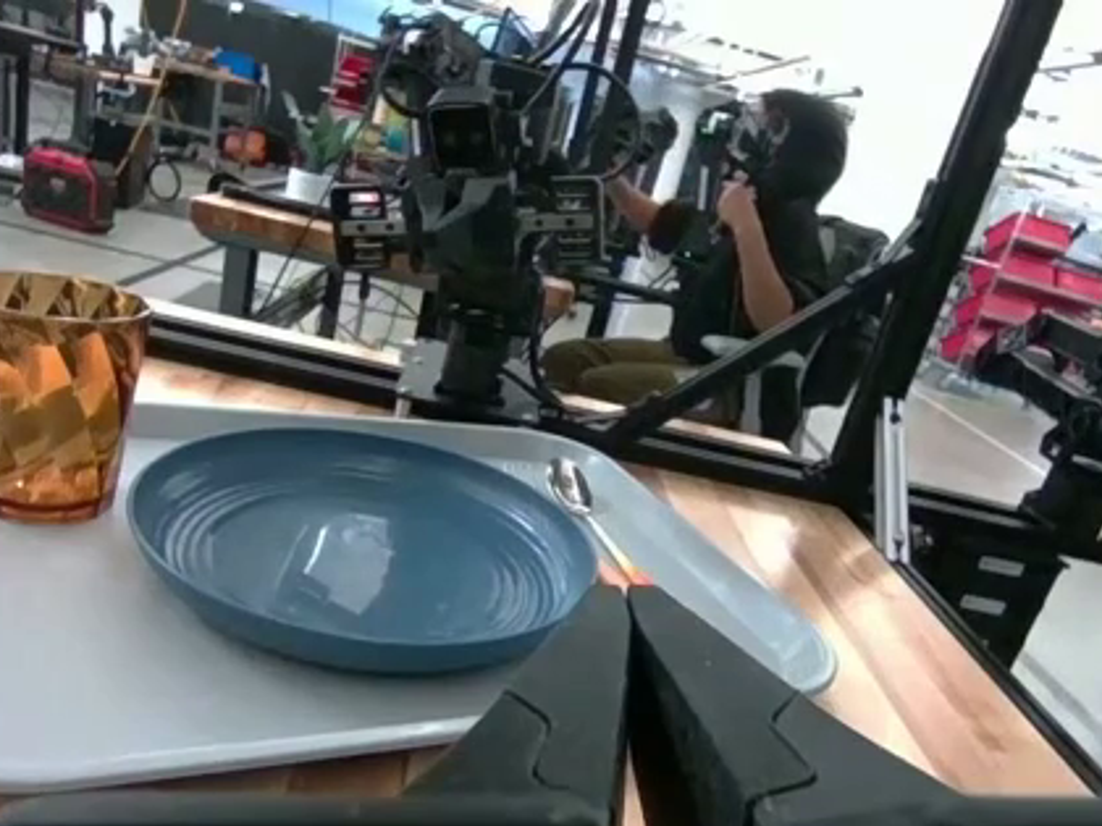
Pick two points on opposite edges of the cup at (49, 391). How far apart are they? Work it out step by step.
Actual size ≈ 13.3 cm
Edge pixels: (49, 276), (49, 520)
Size in pixels = 520 − 276 = 244 px
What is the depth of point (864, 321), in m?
0.818
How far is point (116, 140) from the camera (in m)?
4.900
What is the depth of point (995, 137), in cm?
69.0
